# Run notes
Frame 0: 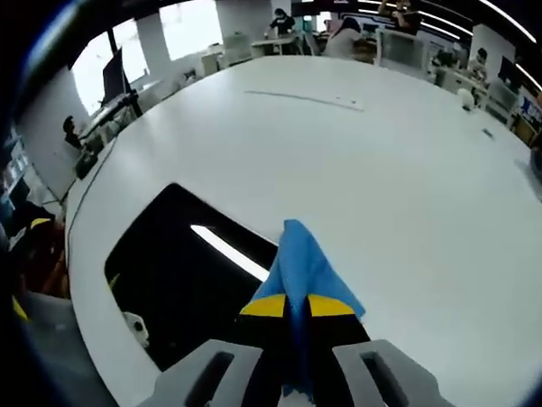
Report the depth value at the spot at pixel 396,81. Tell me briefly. Depth: 16.8 in.
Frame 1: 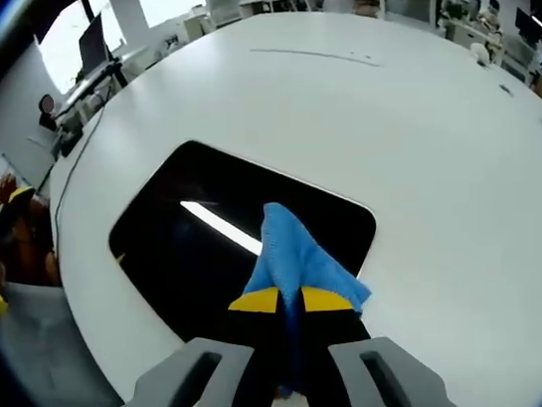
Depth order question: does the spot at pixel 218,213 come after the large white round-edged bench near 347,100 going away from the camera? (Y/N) N
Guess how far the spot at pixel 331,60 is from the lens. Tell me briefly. 11.7 in from the camera.
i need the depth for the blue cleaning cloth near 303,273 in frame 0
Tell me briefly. I'd say 4.4 in.
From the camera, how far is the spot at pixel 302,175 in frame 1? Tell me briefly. Maybe 7.0 in.
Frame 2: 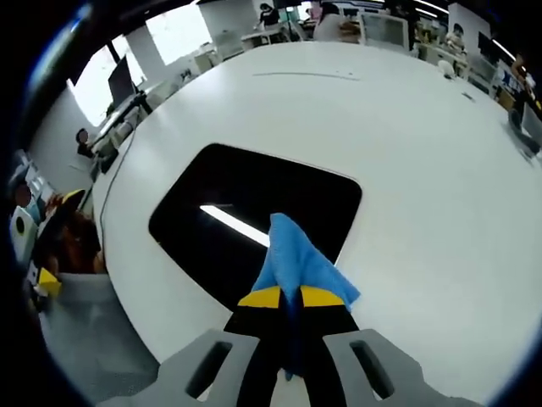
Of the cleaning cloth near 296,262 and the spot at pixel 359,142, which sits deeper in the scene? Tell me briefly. Farther: the spot at pixel 359,142
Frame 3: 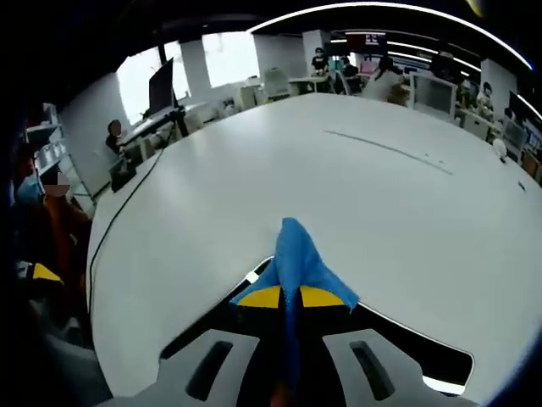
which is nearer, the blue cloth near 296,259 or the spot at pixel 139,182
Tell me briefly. The blue cloth near 296,259 is nearer.
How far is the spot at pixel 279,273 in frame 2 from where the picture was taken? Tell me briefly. Roughly 4.3 in from the viewpoint.
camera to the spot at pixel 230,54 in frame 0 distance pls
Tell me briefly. Close to 100.3 in.
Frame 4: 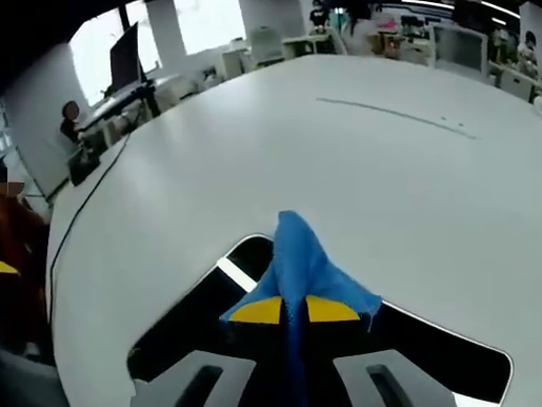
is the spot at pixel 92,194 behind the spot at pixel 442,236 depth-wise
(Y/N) Y
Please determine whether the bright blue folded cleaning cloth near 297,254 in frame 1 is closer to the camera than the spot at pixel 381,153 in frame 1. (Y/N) Y
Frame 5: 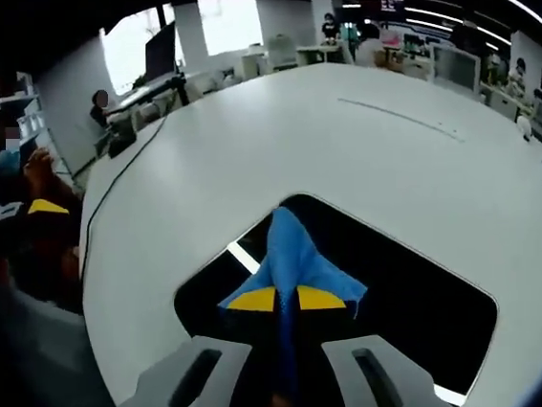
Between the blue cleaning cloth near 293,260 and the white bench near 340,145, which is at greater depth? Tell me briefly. the white bench
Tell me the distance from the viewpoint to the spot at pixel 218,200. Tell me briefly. About 8.4 in from the camera.
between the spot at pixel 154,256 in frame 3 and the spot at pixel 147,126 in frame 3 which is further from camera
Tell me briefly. the spot at pixel 147,126 in frame 3
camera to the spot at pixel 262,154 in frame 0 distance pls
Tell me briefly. It's about 9.4 in away.
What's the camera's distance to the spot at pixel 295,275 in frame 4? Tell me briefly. Its depth is about 4.5 in.
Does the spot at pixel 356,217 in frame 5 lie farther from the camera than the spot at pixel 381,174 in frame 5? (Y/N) N
